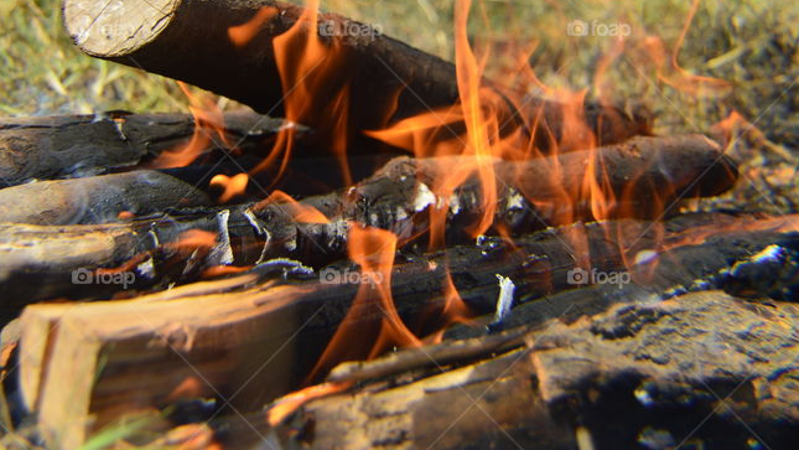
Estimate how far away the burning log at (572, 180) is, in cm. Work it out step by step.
Endpoints: (362, 183), (724, 151)
True span ≈ 23.6 cm
Span in the image = √((724 − 362)² + (183 − 151)²) = 363 px
Focal length ≈ 1860 px
Depth = focal length × true span ÷ span in the image = 1860 × 23.6 ÷ 363 = 120.9 cm
